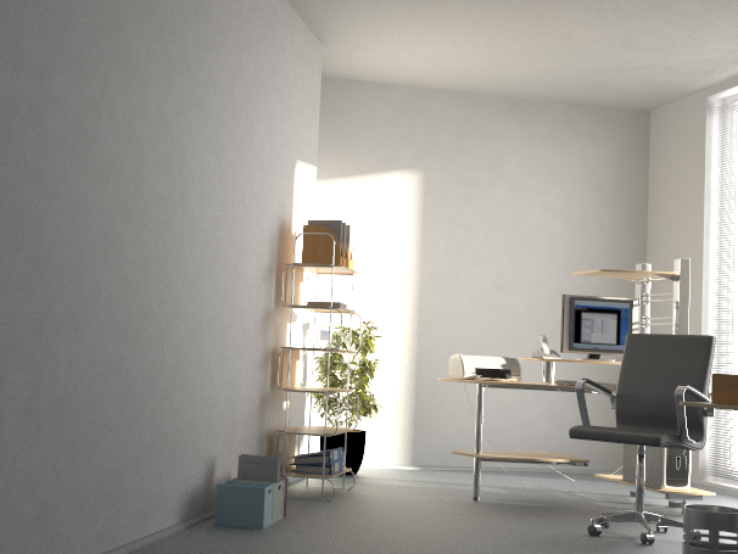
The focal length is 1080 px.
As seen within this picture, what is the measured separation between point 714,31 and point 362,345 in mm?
3080

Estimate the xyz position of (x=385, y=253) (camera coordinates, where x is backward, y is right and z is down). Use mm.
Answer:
(-8419, 125, -180)

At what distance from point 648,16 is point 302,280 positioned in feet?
8.76

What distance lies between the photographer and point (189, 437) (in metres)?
5.11

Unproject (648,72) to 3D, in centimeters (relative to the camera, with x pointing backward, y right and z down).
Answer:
(-794, 201, -148)

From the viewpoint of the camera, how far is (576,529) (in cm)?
574

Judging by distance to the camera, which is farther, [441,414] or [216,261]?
[441,414]

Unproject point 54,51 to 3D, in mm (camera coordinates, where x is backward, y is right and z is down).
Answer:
(-3664, -1086, -778)

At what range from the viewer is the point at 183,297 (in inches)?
196

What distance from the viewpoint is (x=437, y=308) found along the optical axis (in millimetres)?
8511

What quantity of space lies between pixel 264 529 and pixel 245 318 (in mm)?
1267

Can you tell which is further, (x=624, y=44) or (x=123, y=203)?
(x=624, y=44)

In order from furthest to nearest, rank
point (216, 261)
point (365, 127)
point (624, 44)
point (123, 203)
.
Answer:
point (365, 127), point (624, 44), point (216, 261), point (123, 203)

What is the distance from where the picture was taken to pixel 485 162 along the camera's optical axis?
8.69 metres

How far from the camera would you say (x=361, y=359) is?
831 centimetres

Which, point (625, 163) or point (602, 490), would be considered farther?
point (625, 163)

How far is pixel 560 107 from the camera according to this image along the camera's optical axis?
8902mm

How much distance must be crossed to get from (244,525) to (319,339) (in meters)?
1.67

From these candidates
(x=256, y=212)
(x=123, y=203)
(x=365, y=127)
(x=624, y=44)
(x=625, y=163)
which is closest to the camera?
(x=123, y=203)

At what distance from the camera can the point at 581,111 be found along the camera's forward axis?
29.4 ft

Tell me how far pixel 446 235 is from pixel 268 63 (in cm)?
277

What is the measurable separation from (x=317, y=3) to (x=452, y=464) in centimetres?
377

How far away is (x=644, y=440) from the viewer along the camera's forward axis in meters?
5.33
